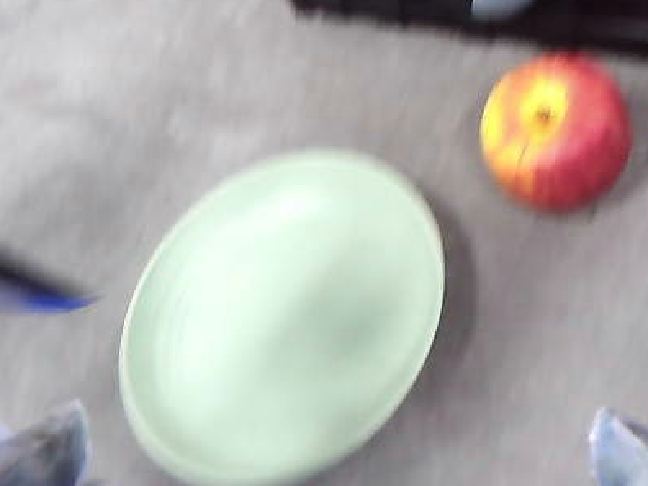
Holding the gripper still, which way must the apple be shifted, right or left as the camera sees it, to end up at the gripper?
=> left
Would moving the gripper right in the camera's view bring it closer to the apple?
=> yes
